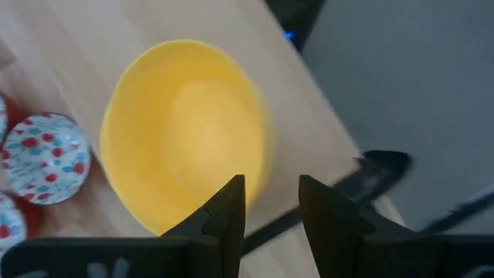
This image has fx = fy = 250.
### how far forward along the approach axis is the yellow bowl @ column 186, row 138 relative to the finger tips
7.6 cm

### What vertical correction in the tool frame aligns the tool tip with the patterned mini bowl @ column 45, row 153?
8.7 cm down

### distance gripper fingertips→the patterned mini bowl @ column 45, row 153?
39.8 cm

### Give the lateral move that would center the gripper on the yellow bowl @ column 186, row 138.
5.6 cm left

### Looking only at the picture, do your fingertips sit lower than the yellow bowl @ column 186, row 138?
yes

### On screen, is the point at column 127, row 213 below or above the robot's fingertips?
below

